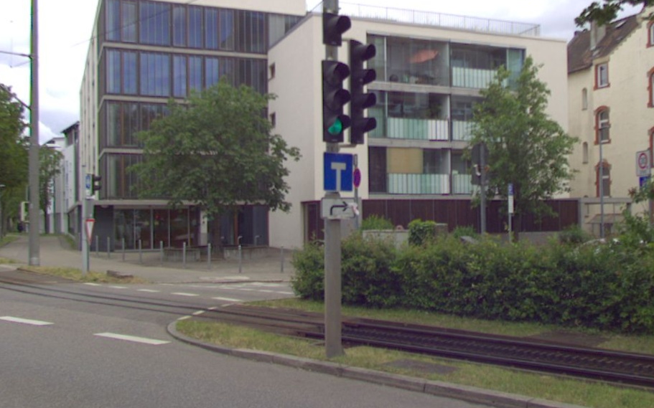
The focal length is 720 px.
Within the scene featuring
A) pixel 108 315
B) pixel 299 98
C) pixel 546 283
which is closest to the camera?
pixel 546 283

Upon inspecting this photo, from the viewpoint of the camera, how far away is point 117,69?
1501 inches

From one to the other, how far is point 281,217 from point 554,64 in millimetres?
17003

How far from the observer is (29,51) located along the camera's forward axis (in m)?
24.3

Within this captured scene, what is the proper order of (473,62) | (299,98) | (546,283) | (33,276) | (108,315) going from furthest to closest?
(473,62) > (299,98) > (33,276) > (108,315) > (546,283)

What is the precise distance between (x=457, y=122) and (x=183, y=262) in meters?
16.9

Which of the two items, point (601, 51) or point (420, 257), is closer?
point (420, 257)

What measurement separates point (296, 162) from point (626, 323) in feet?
89.8

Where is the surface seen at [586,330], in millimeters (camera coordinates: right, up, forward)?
(3601, -1701, 9795)

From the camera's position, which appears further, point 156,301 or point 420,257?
point 156,301

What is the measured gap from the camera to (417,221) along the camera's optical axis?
41.6 feet

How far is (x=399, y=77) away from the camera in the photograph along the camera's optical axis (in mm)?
37253

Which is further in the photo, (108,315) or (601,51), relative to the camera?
(601,51)

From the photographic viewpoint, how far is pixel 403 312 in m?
11.6

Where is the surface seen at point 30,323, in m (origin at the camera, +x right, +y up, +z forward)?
(-4.48, -1.76, 11.06)

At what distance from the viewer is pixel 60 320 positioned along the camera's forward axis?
11.4m

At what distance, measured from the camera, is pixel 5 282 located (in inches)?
773

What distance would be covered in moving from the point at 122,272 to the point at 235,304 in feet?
39.5

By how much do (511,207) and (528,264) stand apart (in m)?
16.3

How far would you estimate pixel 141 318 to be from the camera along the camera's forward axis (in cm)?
1151

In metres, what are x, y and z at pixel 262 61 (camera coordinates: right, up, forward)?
(-3.61, 7.90, 40.87)

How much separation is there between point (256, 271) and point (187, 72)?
1799cm

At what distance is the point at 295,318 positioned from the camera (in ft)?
36.9
